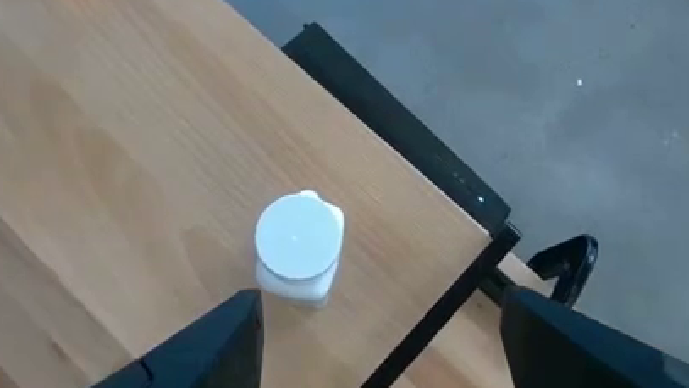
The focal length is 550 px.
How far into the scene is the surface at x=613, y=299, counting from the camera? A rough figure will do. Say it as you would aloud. one hundred thirty-three centimetres
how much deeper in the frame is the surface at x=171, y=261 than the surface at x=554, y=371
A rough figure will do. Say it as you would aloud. twenty-three centimetres
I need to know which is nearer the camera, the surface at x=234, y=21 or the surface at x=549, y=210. the surface at x=234, y=21
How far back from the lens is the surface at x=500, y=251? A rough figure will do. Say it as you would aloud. thirty-two centimetres
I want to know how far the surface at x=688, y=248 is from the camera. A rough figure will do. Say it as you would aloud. one hundred thirty-eight centimetres
